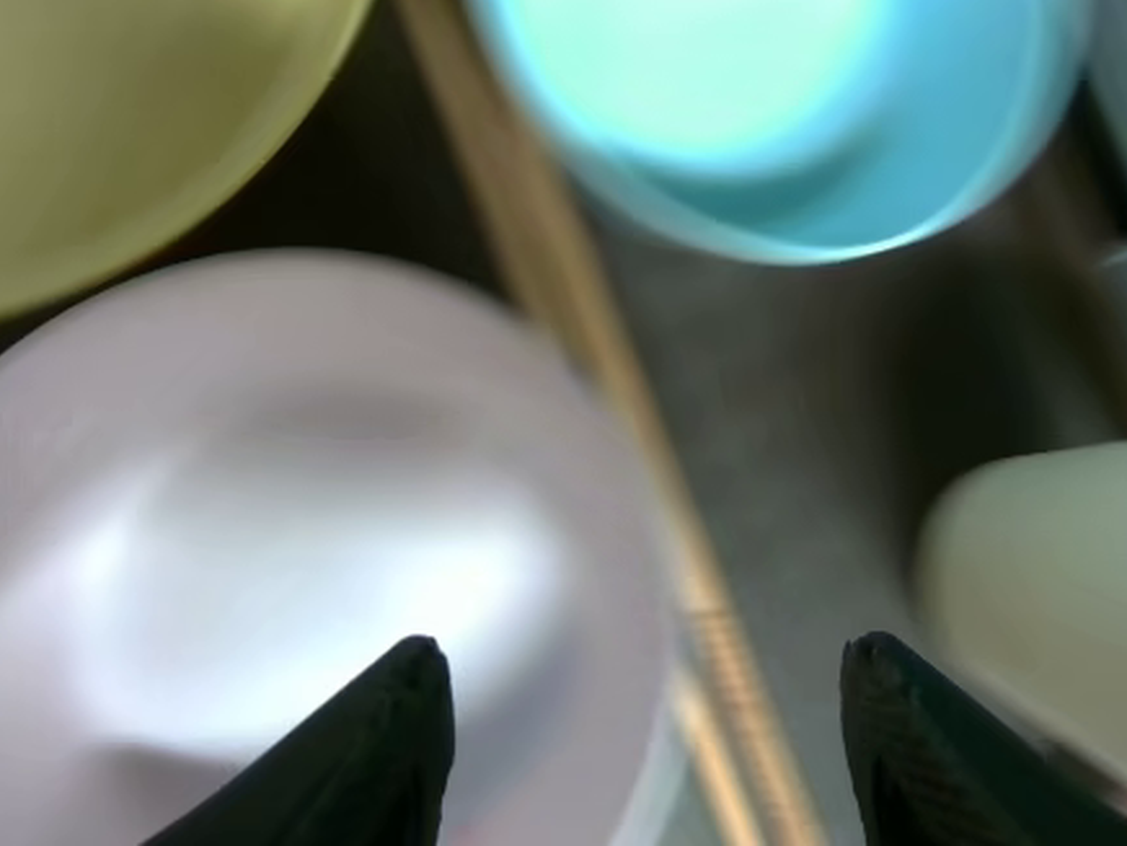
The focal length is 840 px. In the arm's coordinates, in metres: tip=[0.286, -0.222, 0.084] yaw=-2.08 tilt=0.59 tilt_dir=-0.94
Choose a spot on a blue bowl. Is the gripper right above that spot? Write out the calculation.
Blue bowl: pixel (986, 9)
Going straight down, the gripper lands at: (527, 573)
Gap right in the picture ≈ 0.089 m
Gap up in the picture ≈ 0.119 m
Picture right, in the arm's axes = (cos(yaw), sin(yaw)) = (cos(-2.08), sin(-2.08)) = (-0.487, -0.873)
Picture up, in the arm's axes = (-sin(yaw), cos(yaw)) = (0.873, -0.487)
Move = gap right × picture right + gap up × picture up = 0.089 × (-0.487, -0.873) + 0.119 × (0.873, -0.487) = (0.061, -0.136) m
New position = tip + move = (0.286, -0.222) + (0.061, -0.136) = (0.347, -0.358) m
Distance to move = √(0.061² + (-0.136)²) = 0.149 m
Lined up (within 0.02 m)? 0.149 ≥ 0.02, so no
